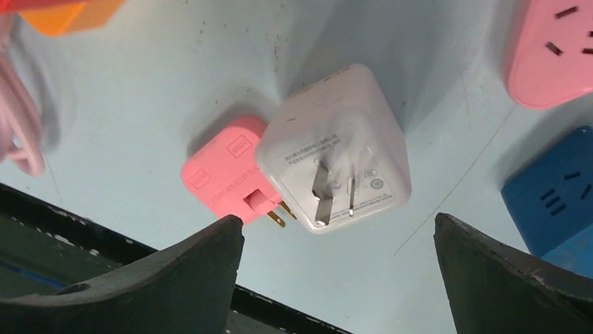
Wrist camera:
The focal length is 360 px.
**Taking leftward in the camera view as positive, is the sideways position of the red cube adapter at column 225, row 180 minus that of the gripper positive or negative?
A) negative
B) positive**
B

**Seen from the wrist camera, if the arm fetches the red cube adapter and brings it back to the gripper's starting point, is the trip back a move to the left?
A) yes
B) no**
B

